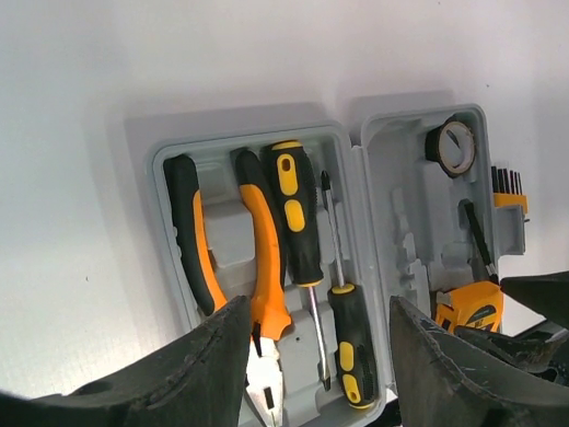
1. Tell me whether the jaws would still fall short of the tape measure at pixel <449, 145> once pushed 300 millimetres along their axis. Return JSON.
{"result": false}
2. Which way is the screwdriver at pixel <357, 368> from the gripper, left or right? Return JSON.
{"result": "right"}
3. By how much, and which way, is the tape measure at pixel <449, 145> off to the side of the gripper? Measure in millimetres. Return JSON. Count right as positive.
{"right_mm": 95}
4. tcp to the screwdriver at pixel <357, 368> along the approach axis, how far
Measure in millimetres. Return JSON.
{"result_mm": 38}
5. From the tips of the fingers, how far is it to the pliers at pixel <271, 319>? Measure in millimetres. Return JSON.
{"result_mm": 96}
